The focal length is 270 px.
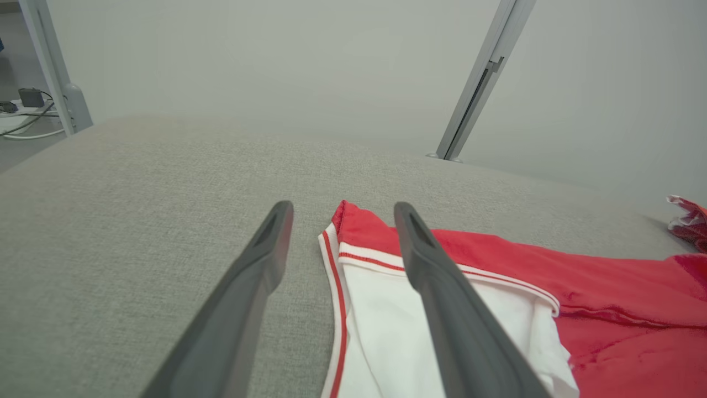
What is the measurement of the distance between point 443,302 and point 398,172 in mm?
301

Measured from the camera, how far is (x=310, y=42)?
0.59m

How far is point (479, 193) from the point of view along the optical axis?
0.35 meters

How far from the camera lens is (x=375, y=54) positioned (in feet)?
1.98

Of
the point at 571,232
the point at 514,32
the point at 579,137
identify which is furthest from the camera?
the point at 579,137

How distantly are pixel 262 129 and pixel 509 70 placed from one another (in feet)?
1.88

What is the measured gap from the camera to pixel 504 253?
0.24m

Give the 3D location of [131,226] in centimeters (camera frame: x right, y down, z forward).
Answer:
(-17.6, 2.8, 20.9)

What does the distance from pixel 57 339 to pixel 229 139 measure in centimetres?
26.7

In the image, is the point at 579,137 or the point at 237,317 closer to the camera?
the point at 237,317

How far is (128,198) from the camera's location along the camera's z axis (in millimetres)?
232

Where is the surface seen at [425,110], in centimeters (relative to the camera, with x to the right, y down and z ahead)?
(18.2, -20.2, 68.0)

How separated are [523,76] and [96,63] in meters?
1.03

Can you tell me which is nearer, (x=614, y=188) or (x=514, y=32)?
(x=514, y=32)

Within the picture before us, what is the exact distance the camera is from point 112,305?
0.16 m

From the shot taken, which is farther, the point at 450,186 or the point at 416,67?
the point at 416,67

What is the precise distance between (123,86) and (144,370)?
79.7cm

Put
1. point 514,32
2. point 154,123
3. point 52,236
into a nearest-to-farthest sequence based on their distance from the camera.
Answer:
point 52,236
point 154,123
point 514,32

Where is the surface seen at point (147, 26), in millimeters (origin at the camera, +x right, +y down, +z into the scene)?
(-458, -367, 579)

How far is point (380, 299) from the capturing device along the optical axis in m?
0.19

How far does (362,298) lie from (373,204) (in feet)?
0.38

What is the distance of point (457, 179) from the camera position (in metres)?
0.38

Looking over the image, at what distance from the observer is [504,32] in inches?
22.45
